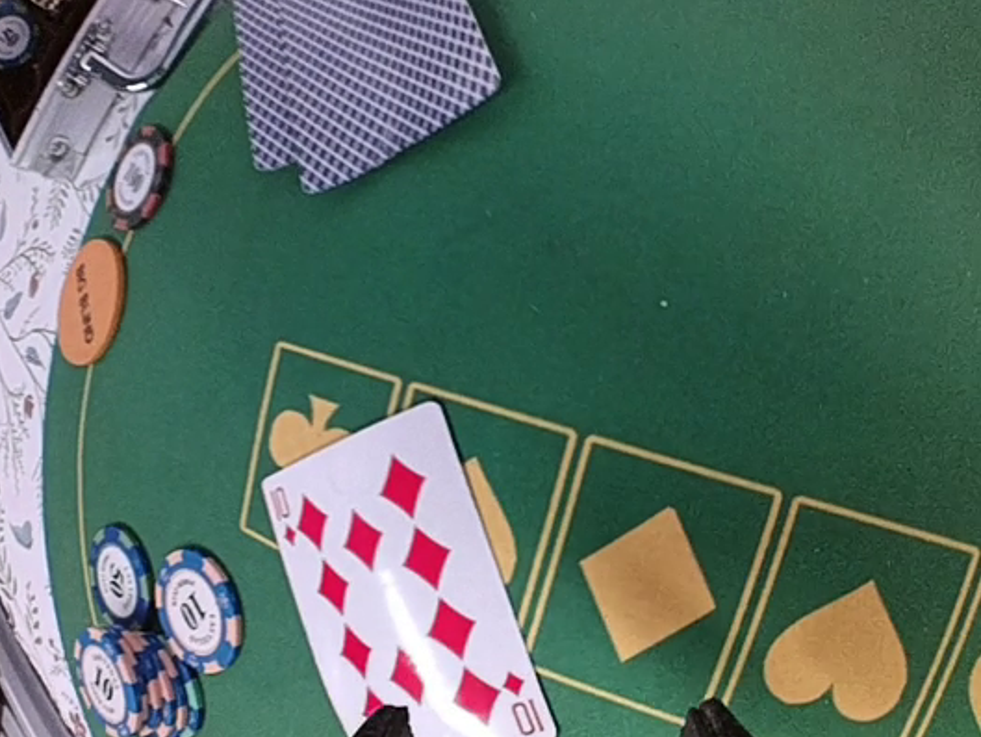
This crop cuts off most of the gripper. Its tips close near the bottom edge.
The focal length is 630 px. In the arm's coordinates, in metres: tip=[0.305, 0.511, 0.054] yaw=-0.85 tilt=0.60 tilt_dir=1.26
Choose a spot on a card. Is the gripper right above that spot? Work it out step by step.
Card: at (381, 533)
Going straight down, the gripper lands at: (607, 659)
Gap right in the picture ~ -0.056 m
Gap up in the picture ~ 0.028 m
Picture right, in the arm's axes = (cos(yaw), sin(yaw)) = (cos(-0.85), sin(-0.85)) = (0.660, -0.751)
Picture up, in the arm's axes = (-sin(yaw), cos(yaw)) = (0.751, 0.660)
Move = gap right * picture right + gap up * picture up = -0.056 * (0.660, -0.751) + 0.028 * (0.751, 0.660) = (-0.016, 0.061) m
Goal = tip + move = (0.305, 0.511) + (-0.016, 0.061) = (0.289, 0.572) m
Length of the move = sqrt((-0.016)**2 + 0.061**2) = 0.063 m
Lined up (within 0.02 m)? 0.063 >= 0.02, so no
